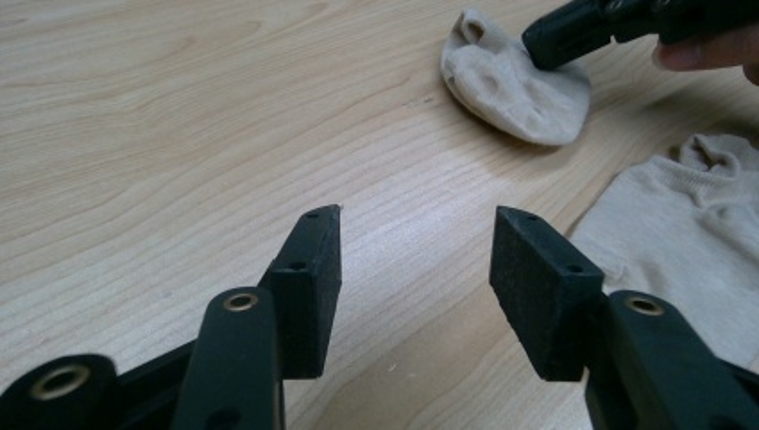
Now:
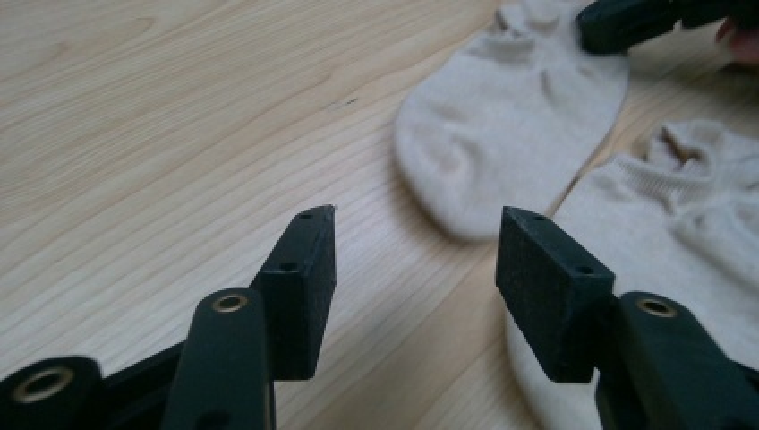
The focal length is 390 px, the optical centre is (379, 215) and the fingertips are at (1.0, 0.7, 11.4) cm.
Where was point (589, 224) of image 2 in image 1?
[627, 210]
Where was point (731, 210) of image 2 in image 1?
[751, 208]
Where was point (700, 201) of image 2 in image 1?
[724, 198]
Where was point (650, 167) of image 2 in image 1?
[682, 167]
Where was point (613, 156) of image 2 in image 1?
[649, 157]
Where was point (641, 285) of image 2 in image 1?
[670, 260]
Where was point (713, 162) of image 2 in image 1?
[737, 166]
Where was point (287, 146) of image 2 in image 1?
[376, 131]
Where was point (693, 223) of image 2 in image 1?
[717, 213]
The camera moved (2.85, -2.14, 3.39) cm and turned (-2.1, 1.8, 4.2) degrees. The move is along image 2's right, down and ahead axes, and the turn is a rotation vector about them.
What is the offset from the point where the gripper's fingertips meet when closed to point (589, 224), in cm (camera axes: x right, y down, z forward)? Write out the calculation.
Match in image 1: (627, 210)
Lens distortion: small
Corrected for the turn = (627, 210) rotated by (2.1, -1.8, -4.2) degrees = (609, 179)
Shift in y = 179 − 224 = -45 px
Pixels from centre = 179 − 215 = -36 px
Depth = (focal length × move down − pixels from centre × move ahead) / shift = (390 × (-2.14) − (-36) × 3.39) / (-45) = (-834.6 − (-122.04)) / (-45) = -712.56 / (-45) = 15.8 cm
Right of the camera = (x − centre x) × depth / focal length = (589 − 379) × 15.8 / 390 = 8.5 cm
Down from the camera = (y − centre y) × depth / focal length = (224 − 215) × 15.8 / 390 = 0.4 cm
From the fingertips = (right, down, depth) − fingertips = (8.5, 0.4, 15.8) − (1.0, 0.7, 11.4) = (7.5, -0.3, 4.4) cm
Between the fingers? no
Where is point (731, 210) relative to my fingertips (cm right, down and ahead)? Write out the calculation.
Match in image 1: (751, 208)
Lens distortion: small
Corrected for the turn = (751, 208) rotated by (2.1, -1.8, -4.2) degrees = (727, 168)
Shift in y = 168 − 210 = -42 px
Pixels from centre = 168 − 215 = -47 px
Depth = (focal length × move down − pixels from centre × move ahead) / shift = (390 × (-2.14) − (-47) × 3.39) / (-42) = (-834.6 − (-159.33)) / (-42) = -675.27 / (-42) = 16.1 cm
Right of the camera ≈ 14.7 cm
Down from the camera ≈ -0.2 cm
From the fingertips = (right, down, depth) − fingertips = (14.7, -0.2, 16.1) − (1.0, 0.7, 11.4) = (13.7, -0.9, 4.7) cm
Between the fingers? no
